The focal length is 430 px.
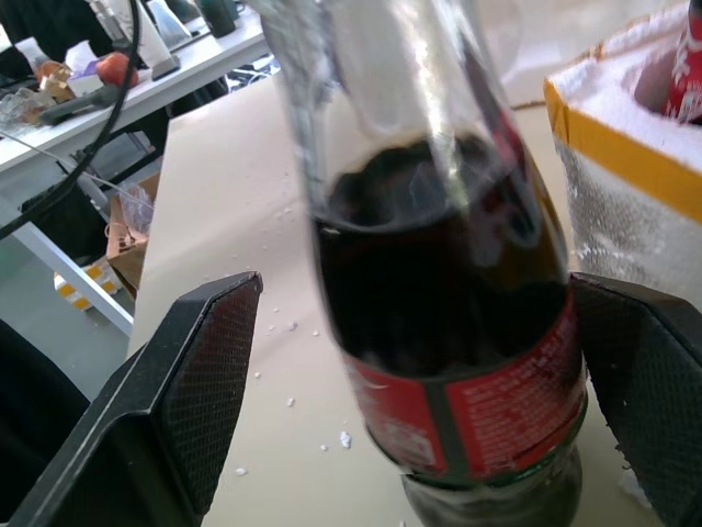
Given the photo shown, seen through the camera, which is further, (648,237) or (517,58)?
(517,58)

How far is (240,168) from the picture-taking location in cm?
40.3

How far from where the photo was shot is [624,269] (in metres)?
0.118

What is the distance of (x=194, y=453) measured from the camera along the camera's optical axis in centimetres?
6.5

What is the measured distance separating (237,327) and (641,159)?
0.311 ft

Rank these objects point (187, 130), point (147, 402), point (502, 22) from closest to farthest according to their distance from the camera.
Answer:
point (147, 402) < point (502, 22) < point (187, 130)

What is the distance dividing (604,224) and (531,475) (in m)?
0.069

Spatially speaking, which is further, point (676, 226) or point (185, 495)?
point (676, 226)

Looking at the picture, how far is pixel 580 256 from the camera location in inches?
5.45

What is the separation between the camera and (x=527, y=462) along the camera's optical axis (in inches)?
3.37

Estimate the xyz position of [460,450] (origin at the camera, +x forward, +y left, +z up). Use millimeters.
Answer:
(82, -22, -36)

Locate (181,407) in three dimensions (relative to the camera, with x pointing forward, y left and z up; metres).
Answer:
(0.061, 0.023, -0.021)

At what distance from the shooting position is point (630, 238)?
0.359ft

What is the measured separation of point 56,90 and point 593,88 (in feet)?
4.575

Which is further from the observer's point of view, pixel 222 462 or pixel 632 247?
pixel 632 247

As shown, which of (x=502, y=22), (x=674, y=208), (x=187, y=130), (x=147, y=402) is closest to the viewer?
(x=147, y=402)

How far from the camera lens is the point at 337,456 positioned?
0.167 m

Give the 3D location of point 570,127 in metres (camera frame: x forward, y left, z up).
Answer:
(0.118, -0.062, 0.037)

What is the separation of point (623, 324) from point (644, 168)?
0.137ft

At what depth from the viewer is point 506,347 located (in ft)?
0.243

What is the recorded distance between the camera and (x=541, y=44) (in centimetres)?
30.6

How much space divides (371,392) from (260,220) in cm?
25.5
